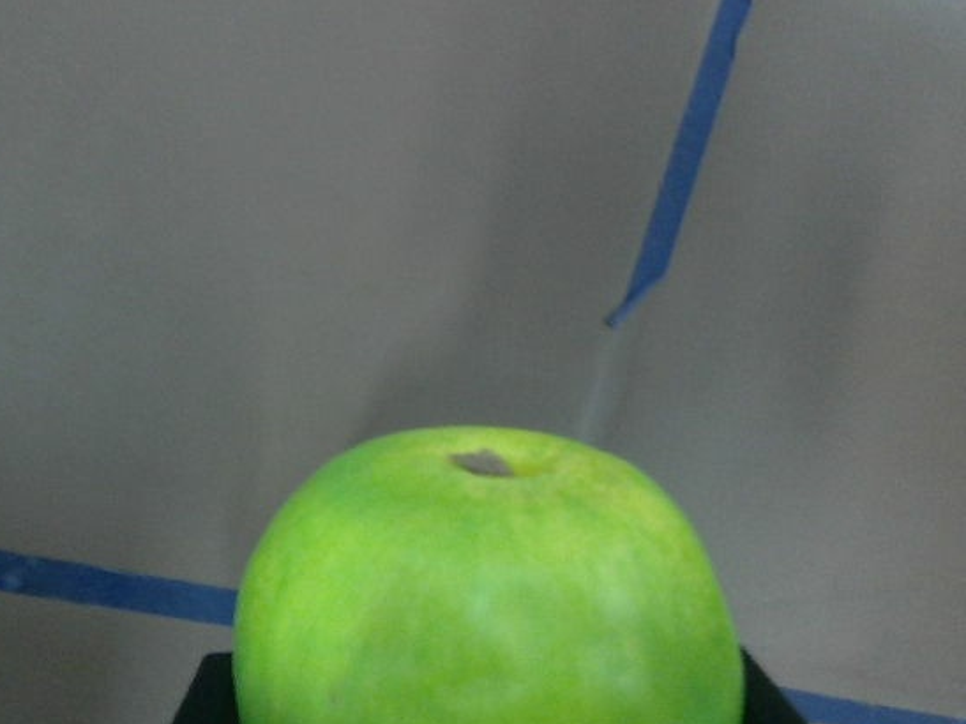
does the green apple fall within 2 cm of gripper tips
Reply YES or NO.
=> NO.
